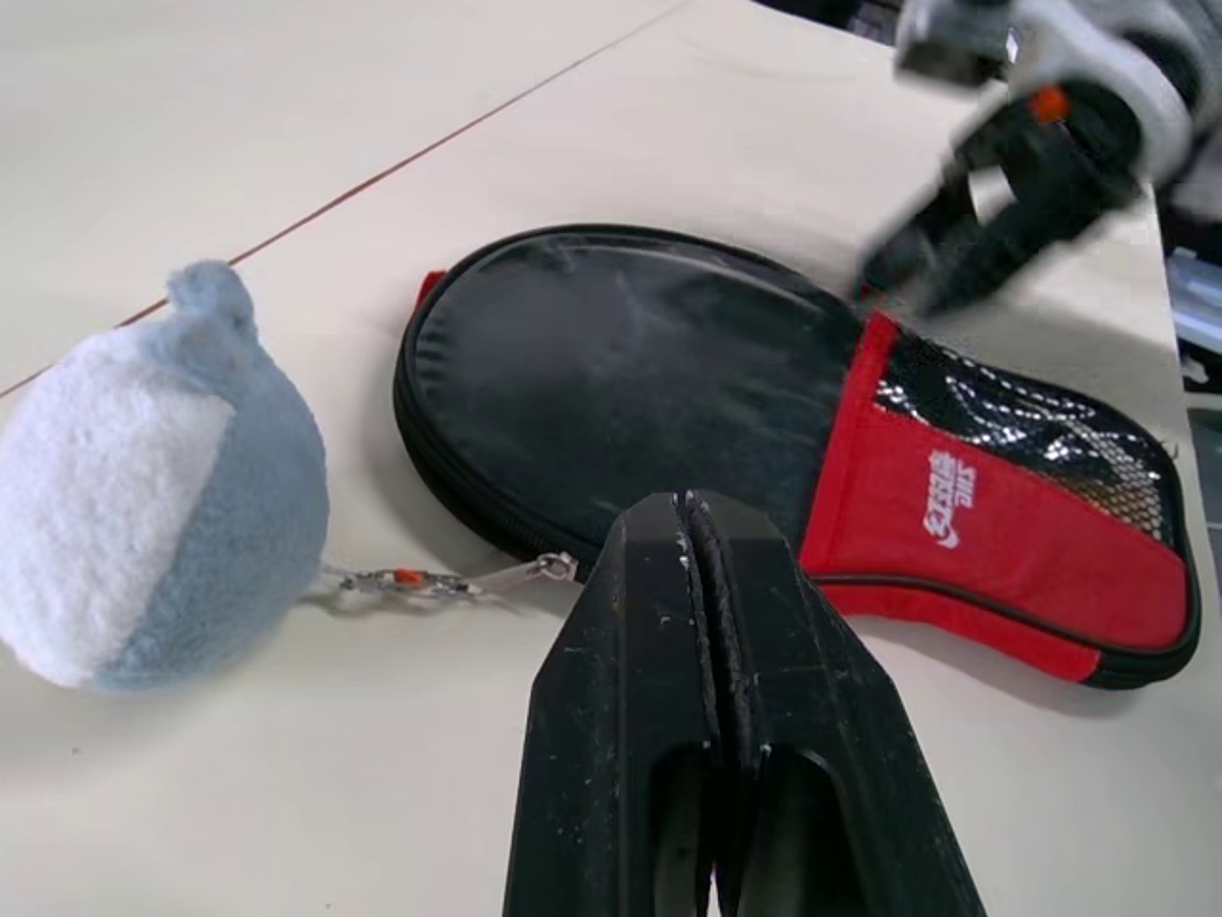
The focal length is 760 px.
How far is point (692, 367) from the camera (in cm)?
26.8
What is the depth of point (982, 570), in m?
0.22
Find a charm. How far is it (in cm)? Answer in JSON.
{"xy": [144, 509], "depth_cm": 13.3}
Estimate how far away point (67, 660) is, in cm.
13.5
